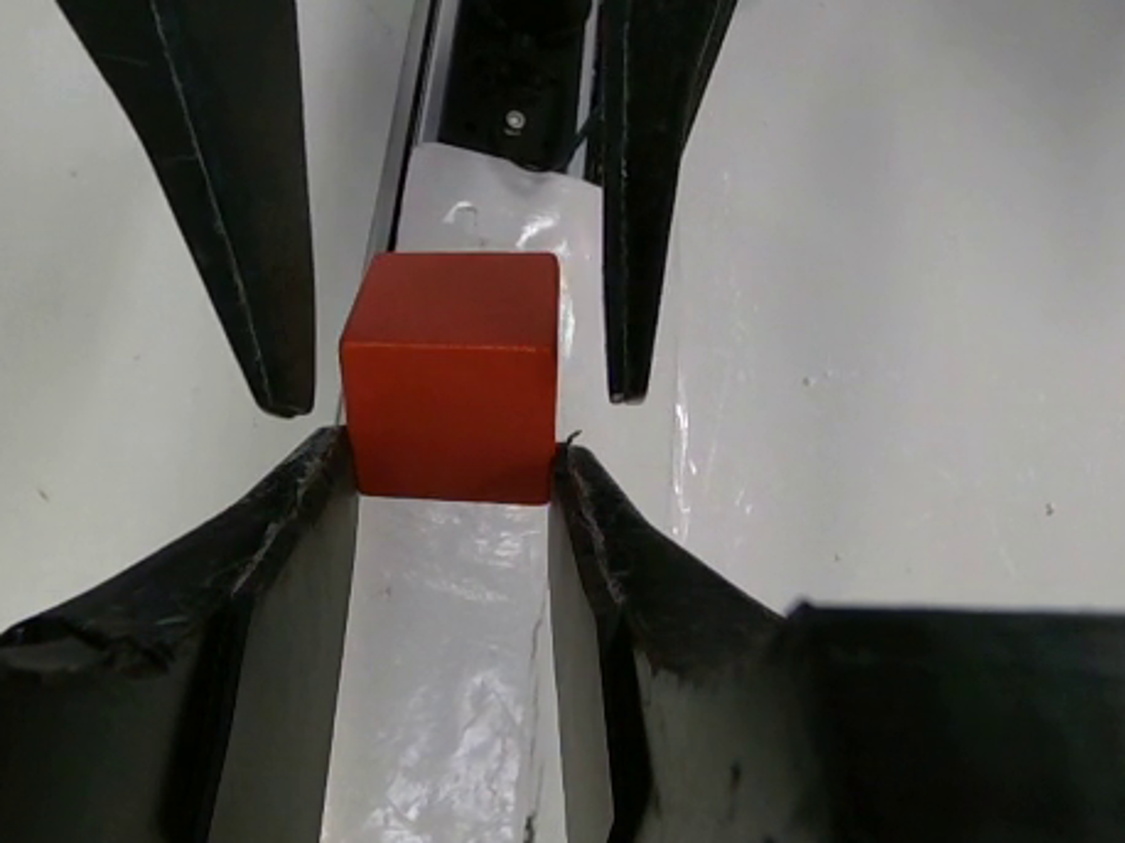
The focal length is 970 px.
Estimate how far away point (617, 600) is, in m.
0.08
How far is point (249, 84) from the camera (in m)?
0.12
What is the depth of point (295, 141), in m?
0.13
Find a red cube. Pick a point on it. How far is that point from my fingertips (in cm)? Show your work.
Where the fingertips would meet: at (451, 461), depth ≈ 14.9 cm
Red cube: at (450, 374), depth ≈ 13.5 cm
Ahead = object depth - fingertip depth = 13.5 - 14.9 = -1.4 cm
Right of the fingertips ≈ 0.0 cm
Down from the fingertips ≈ -1.4 cm
Straight-line distance = √(ahead² + right² + down²) = √((-1.4)² + 0.0² + (-1.4)²) = 2.0 cm
